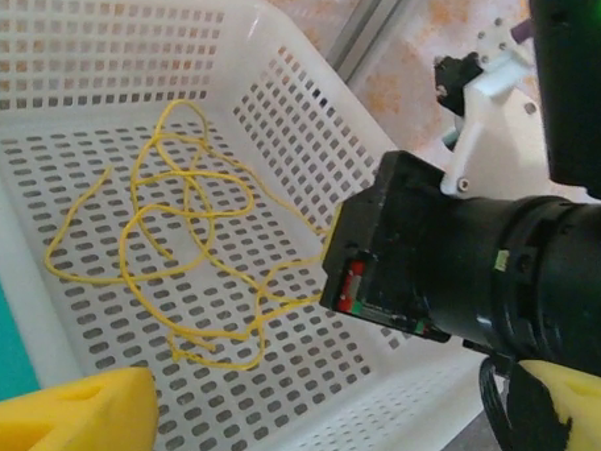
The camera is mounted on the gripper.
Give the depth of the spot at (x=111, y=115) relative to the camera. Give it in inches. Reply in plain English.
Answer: 16.0 inches or so.
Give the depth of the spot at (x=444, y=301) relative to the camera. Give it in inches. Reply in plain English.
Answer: Depth: 7.1 inches.
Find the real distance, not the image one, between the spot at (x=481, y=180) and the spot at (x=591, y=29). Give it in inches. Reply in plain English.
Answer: 3.3 inches or so.
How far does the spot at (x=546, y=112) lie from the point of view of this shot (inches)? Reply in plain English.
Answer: The depth is 5.4 inches.
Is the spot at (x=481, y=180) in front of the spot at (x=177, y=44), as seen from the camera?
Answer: Yes
